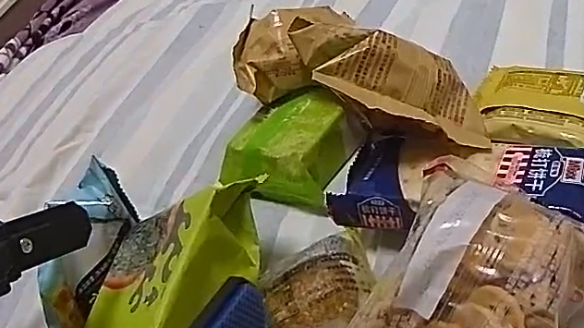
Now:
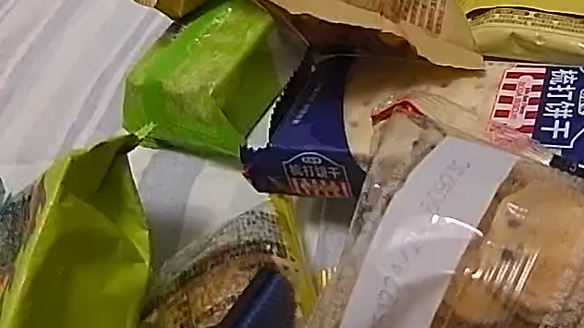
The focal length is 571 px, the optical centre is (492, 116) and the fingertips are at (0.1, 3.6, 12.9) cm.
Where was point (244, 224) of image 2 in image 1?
[328, 243]
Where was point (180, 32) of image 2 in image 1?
[270, 113]
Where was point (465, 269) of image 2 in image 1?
[473, 244]
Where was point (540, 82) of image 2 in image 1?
[527, 156]
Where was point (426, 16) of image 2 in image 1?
[454, 112]
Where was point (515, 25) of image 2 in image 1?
[514, 118]
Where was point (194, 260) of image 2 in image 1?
[293, 265]
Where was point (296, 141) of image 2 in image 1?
[365, 191]
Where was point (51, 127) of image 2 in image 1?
[150, 176]
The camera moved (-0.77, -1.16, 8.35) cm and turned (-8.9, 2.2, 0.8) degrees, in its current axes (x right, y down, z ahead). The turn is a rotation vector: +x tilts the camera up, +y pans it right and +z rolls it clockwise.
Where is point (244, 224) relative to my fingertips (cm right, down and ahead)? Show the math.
In image 1: (328, 243)
Lens distortion: large, but it mostly cancels out here
Without the rotation = (328, 243) rotated by (8.9, -2.2, -0.8) degrees = (309, 156)
Parallax in y = 156 - 224 = -68 px
Pixels from centre = 156 - 116 = 40 px
Depth = (focal length × move down - pixels from centre × move ahead) / parallax = (571 × (-1.16) - 40 × 8.35) / (-68) = (-662.36 - 334) / (-68) = -996.36 / (-68) = 14.7 cm
Right of the camera ≈ -6.9 cm
Down from the camera ≈ 3.0 cm
From the fingertips = (right, down, depth) - fingertips = (-6.9, 3.0, 14.7) - (0.1, 3.6, 12.9) = (-7.0, -0.6, 1.8) cm
Between the fingers? no
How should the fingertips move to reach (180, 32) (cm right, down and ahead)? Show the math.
In image 1: (270, 113)
Lens distortion: too large to triangulate
Depth ≈ 19.8 cm
Right of the camera ≈ -12.3 cm
Down from the camera ≈ -3.3 cm
From the fingertips = (right, down, depth) - fingertips = (-12.3, -3.3, 19.8) - (0.1, 3.6, 12.9) = (-12.4, -6.9, 6.9) cm
Between the fingers? no
